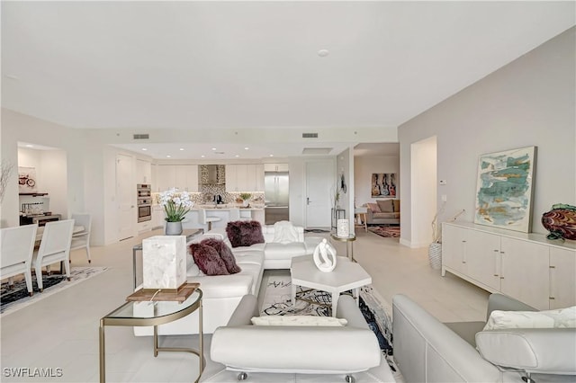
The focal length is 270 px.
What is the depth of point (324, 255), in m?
2.96
